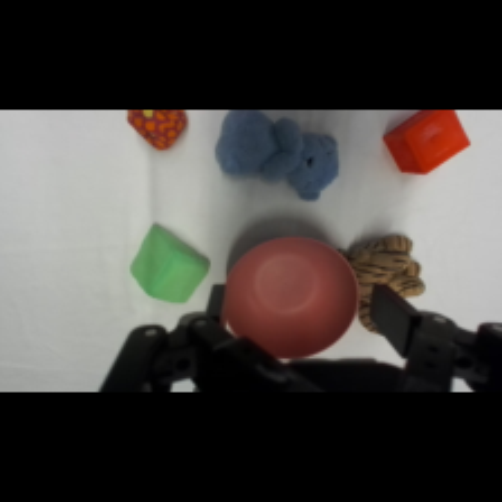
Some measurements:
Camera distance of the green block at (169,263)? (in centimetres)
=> about 35.2 centimetres
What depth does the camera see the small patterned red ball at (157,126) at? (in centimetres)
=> about 29.9 centimetres
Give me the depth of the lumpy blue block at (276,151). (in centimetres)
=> about 30.5 centimetres
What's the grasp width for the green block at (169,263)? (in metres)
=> about 0.098 metres
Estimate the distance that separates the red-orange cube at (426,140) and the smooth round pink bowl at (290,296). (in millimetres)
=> about 260 millimetres
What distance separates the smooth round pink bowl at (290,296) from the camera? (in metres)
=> about 0.410 metres
